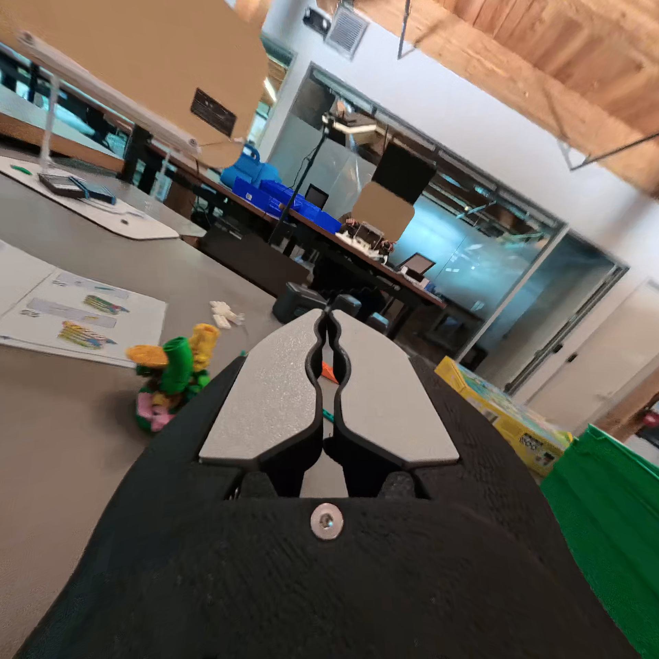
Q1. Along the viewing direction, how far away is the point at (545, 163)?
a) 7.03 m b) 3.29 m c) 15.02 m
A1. b

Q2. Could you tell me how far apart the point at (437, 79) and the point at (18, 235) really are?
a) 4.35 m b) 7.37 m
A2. a

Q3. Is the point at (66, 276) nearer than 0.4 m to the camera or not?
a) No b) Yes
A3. b

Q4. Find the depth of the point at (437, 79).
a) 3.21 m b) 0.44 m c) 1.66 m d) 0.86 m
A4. a

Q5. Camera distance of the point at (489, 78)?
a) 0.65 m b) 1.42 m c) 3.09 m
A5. c

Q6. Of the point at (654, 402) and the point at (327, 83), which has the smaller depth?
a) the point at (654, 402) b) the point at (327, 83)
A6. a

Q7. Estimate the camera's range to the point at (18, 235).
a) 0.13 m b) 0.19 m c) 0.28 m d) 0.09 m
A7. c

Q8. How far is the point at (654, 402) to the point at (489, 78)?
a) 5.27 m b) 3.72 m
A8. b

